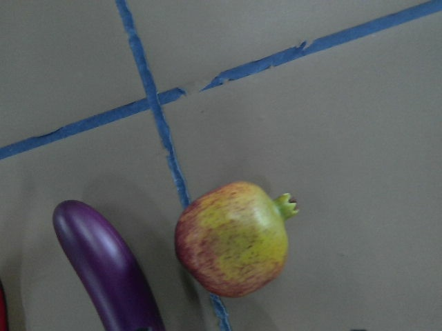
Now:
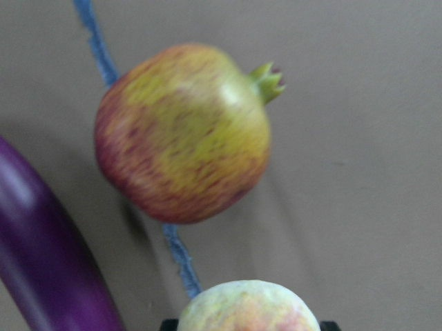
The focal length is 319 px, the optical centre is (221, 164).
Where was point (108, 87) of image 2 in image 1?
[178, 189]
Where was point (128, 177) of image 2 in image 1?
[198, 268]
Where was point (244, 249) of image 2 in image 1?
[266, 310]
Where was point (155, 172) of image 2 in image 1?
[215, 267]
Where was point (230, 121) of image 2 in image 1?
[262, 240]
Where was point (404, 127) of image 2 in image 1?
[389, 229]
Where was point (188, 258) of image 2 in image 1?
[226, 314]
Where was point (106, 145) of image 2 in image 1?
[185, 247]
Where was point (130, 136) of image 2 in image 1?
[201, 245]
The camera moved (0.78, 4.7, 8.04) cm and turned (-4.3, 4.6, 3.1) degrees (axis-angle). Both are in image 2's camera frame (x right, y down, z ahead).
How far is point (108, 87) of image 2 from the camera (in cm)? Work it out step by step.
Same point in image 1: (178, 189)
Lens distortion: small
With the camera's turn undone = (178, 189) rotated by (4.3, -4.6, -3.1) degrees = (153, 168)
Shift in y = 168 − 87 = 81 px
Pixels from centre = 168 − 164 = 4 px
Depth = (focal length × move down − pixels from centre × move ahead) / shift = (319 × 4.7 − 4 × 8.04) / 81 = (1499.3 − 32.16) / 81 = 1467.14 / 81 = 18.1 cm
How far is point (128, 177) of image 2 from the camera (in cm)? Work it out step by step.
Same point in image 1: (198, 268)
Lens distortion: small
With the camera's turn undone = (198, 268) rotated by (4.3, -4.6, -3.1) degrees = (178, 245)
Shift in y = 245 − 177 = 68 px
Pixels from centre = 245 − 164 = 81 px
Depth = (focal length × move down − pixels from centre × move ahead) / shift = (319 × 4.7 − 81 × 8.04) / 68 = (1499.3 − 651.24) / 68 = 848.06 / 68 = 12.5 cm
